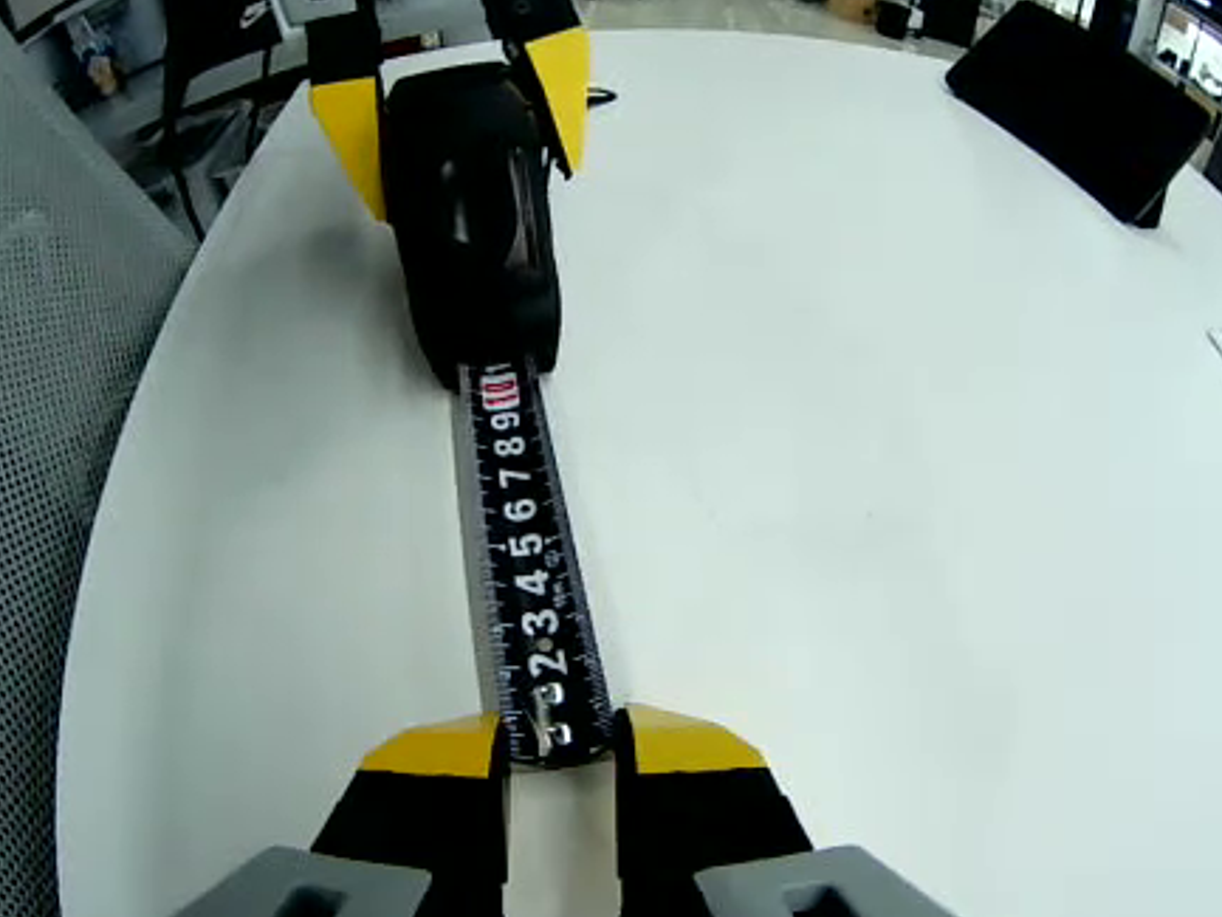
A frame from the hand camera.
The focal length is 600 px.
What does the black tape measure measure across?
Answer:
2.2 centimetres.
